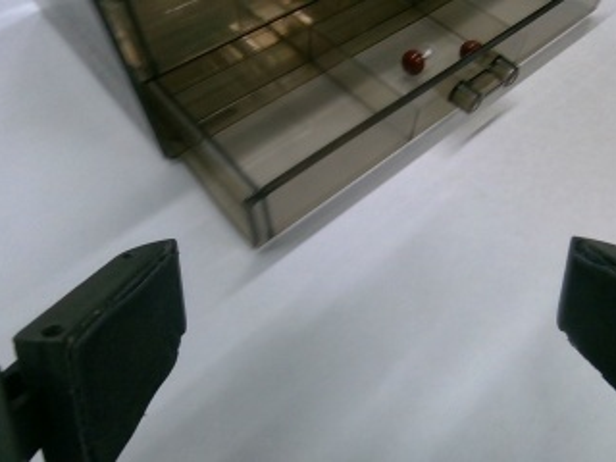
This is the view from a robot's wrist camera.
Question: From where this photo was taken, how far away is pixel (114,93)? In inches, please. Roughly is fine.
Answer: Approx. 7 in

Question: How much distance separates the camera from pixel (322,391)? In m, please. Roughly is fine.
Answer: Approx. 0.13 m

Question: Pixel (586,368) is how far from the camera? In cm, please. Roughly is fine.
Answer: Approx. 13 cm

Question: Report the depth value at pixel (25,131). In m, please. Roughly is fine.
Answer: Approx. 0.18 m

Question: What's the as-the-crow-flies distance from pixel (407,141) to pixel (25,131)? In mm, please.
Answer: Approx. 161 mm

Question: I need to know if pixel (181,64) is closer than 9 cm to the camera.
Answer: No

